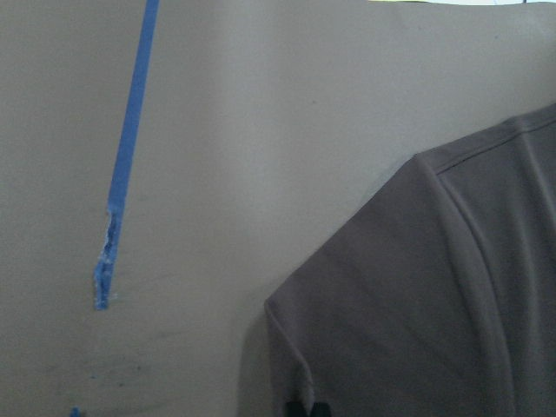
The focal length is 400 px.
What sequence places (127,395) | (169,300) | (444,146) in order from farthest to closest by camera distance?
(444,146)
(169,300)
(127,395)

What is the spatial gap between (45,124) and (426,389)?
27.6 cm

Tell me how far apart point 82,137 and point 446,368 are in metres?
0.254

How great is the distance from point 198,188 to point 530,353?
0.205 metres

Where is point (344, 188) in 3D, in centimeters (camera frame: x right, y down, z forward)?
(4.2, -1.4, 25.5)

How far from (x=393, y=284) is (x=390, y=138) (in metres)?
0.105

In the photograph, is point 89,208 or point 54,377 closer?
point 54,377

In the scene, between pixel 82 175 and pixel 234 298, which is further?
pixel 82 175

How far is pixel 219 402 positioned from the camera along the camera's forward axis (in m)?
0.192

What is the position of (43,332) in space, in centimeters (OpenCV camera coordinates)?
(-11.8, 6.1, 20.2)

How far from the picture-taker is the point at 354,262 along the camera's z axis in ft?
0.758

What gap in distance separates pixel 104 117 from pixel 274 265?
0.501ft

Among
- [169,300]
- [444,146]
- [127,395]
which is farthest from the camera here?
[444,146]

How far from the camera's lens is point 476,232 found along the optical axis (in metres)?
0.246

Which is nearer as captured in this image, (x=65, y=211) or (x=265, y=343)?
(x=265, y=343)

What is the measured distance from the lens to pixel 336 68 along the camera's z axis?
30.8 centimetres

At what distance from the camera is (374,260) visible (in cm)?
23.3

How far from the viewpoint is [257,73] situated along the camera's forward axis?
29.9 cm

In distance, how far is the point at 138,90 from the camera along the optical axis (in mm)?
283

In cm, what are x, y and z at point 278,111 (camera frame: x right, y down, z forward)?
(0.0, -6.9, 28.3)

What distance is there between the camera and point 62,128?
0.263 m

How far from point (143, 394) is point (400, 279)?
146 mm

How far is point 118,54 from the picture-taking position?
29.9 centimetres
